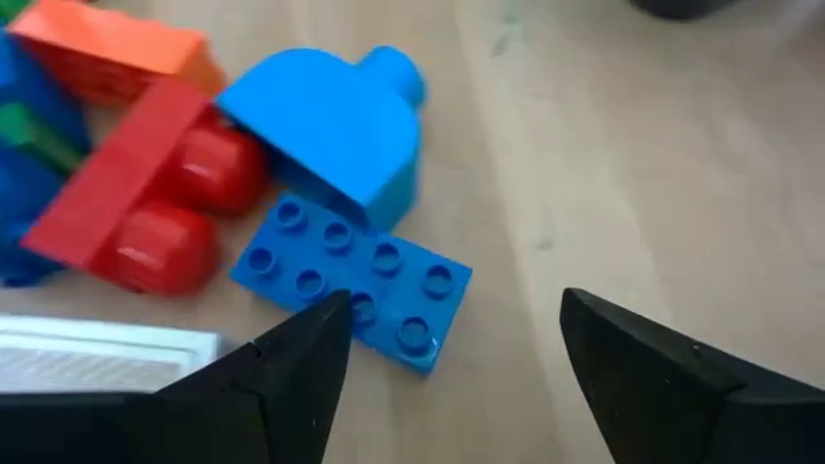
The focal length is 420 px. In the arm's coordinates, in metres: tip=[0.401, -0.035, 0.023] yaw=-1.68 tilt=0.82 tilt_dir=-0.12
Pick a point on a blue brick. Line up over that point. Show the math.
Blue brick: pixel (311, 257)
Going straight down, the gripper lands at: (454, 306)
Gap right in the image ≈ -0.039 m
Gap up in the image ≈ 0.014 m
Image right, in the arm's axes = (cos(yaw), sin(yaw)) = (cos(-1.68), sin(-1.68)) = (-0.109, -0.994)
Image up, in the arm's axes = (-sin(yaw), cos(yaw)) = (0.994, -0.109)
Move = gap right * image right + gap up * image up = -0.039 * (-0.109, -0.994) + 0.014 * (0.994, -0.109) = (0.018, 0.037) m
Goal = tip + move = (0.401, -0.035) + (0.018, 0.037) = (0.419, 0.002) m
Length of the move = sqrt(0.018^2 + 0.037^2) = 0.041 m
Lined up to begin with (within 0.02 m)? 0.041 >= 0.02, so no
